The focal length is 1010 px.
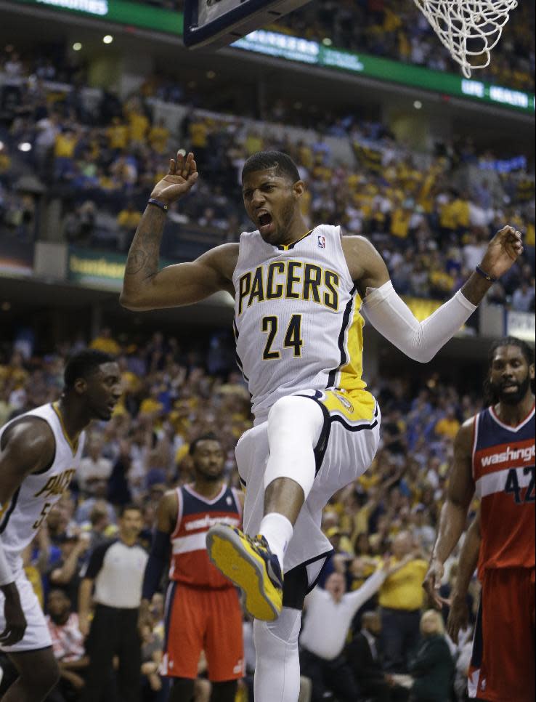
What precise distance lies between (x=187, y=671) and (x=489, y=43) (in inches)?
176

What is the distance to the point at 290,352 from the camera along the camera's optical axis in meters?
4.04

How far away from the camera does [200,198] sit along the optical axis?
60.0 ft

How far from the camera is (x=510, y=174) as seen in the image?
2320 centimetres

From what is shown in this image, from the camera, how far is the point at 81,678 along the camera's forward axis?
26.5ft

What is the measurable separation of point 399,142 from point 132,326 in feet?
26.7

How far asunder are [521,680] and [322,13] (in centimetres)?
2155

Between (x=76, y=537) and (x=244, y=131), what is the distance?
45.9ft

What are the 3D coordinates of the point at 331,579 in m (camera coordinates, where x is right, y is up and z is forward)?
(0.56, -2.00, 8.86)

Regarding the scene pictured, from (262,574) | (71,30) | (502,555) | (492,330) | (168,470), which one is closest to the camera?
(262,574)

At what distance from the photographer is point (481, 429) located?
517 cm

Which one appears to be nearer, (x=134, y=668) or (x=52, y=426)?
(x=52, y=426)

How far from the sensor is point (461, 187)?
75.0 feet

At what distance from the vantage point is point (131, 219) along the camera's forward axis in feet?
56.7

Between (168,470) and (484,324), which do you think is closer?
(168,470)

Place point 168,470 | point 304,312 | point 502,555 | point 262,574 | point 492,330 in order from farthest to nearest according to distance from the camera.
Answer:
1. point 492,330
2. point 168,470
3. point 502,555
4. point 304,312
5. point 262,574

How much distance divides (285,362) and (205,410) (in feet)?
36.2

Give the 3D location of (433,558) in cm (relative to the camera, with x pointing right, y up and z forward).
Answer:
(85, -106, 516)

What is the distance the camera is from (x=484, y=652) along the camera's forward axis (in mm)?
4902

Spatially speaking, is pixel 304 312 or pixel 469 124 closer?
pixel 304 312

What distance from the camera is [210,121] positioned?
20922 mm

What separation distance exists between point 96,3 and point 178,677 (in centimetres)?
1675

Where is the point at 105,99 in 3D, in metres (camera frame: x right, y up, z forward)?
(-3.12, 4.84, 19.45)
